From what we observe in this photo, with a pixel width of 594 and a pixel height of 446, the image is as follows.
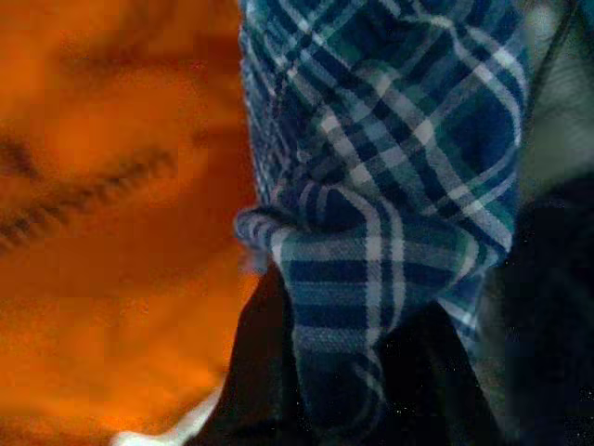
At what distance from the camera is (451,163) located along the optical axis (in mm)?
76

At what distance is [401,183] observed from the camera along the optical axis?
0.078 meters

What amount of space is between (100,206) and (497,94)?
23.6cm

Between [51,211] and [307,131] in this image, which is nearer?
[307,131]

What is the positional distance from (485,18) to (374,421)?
0.077 m

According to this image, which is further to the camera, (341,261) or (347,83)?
(347,83)

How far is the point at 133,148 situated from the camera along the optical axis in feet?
0.770

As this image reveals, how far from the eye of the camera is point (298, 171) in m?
0.101

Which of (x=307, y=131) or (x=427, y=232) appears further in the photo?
(x=307, y=131)

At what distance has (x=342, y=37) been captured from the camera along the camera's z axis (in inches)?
3.53

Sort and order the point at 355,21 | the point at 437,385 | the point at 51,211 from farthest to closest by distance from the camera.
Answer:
the point at 51,211
the point at 355,21
the point at 437,385

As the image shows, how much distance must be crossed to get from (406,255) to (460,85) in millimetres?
40

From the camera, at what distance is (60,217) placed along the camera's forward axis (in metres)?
0.233

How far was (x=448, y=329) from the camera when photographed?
6.7 centimetres

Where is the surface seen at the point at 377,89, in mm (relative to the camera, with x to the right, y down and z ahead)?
(18, -29, 86)

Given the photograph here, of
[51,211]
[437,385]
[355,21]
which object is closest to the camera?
[437,385]

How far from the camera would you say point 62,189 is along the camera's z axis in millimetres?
226

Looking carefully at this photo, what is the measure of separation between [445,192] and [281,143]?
2.22 inches

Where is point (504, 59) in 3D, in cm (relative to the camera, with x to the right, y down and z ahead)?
(4.0, -3.1, 7.3)

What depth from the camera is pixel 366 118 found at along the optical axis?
3.40 inches

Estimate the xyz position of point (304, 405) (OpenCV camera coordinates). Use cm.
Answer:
(0.1, 2.9, 5.9)

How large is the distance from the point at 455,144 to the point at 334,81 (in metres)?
0.036
